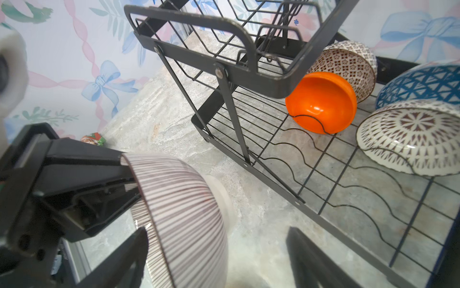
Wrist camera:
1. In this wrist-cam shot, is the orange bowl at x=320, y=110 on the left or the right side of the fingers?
Right
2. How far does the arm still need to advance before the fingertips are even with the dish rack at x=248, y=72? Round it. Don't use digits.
Six centimetres
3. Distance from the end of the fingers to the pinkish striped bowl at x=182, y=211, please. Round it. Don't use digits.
Three centimetres
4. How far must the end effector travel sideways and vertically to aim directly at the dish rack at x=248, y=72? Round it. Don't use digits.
Two centimetres to the right and eight centimetres up
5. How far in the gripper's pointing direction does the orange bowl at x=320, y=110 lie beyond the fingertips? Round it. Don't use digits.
Twenty-three centimetres
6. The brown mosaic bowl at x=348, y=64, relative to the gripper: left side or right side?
Right
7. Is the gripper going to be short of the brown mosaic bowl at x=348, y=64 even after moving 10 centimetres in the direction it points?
Yes
